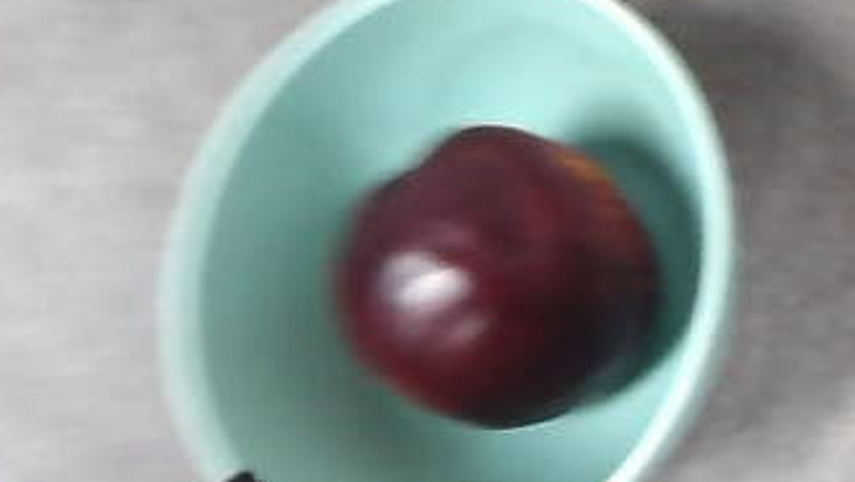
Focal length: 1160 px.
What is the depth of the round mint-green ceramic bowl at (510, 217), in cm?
23.1
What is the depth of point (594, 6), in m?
0.23
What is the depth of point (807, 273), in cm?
24.9
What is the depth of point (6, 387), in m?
0.33
